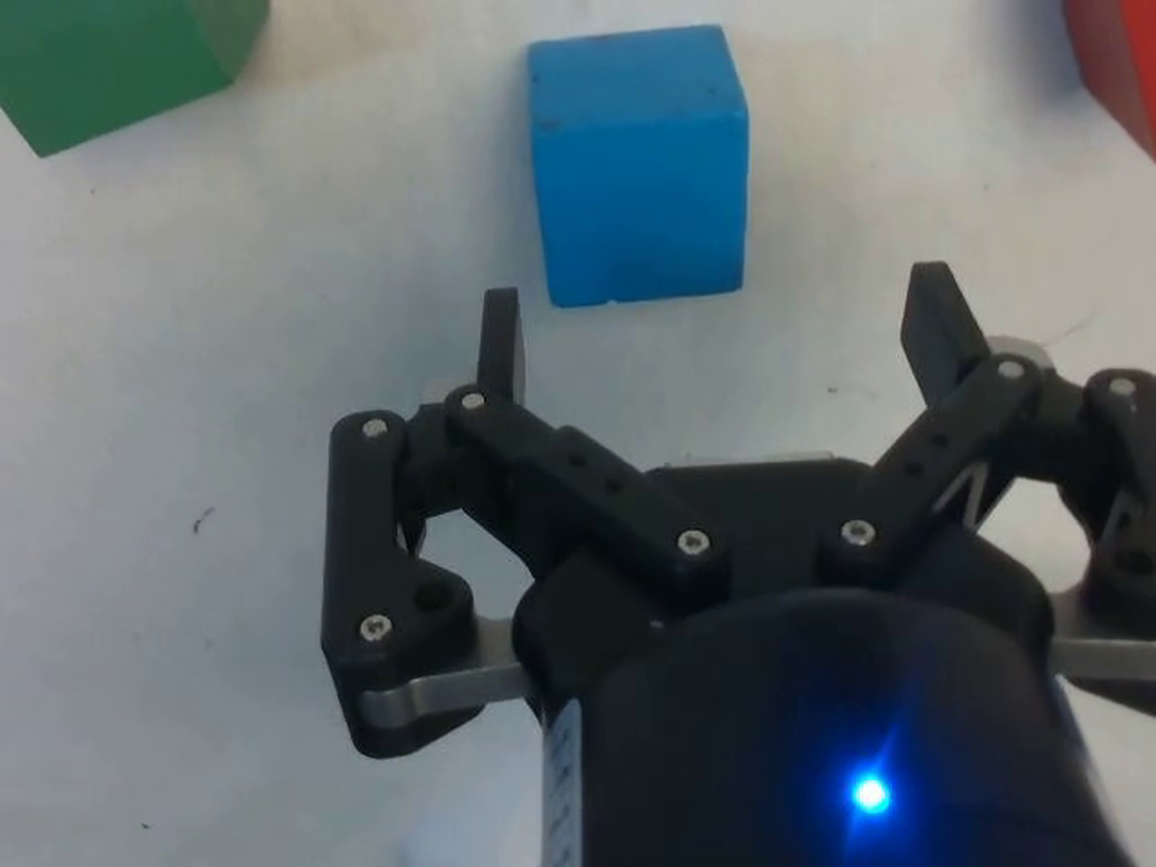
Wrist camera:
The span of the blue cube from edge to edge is 50 mm.
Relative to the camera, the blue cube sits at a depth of 252 mm.
